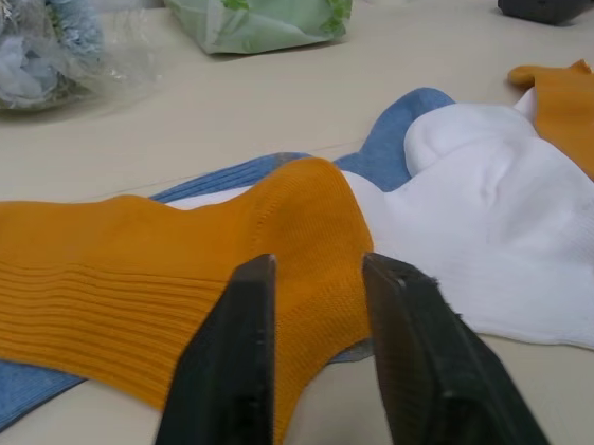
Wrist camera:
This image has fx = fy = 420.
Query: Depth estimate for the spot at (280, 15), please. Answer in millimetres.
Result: 375 mm
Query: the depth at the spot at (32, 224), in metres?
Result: 0.176 m
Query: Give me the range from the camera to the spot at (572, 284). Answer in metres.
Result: 0.171 m
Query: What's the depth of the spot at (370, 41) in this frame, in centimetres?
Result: 42.5 cm
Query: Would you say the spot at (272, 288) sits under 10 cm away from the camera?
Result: Yes
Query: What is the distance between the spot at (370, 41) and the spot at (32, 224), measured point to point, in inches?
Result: 14.3 in
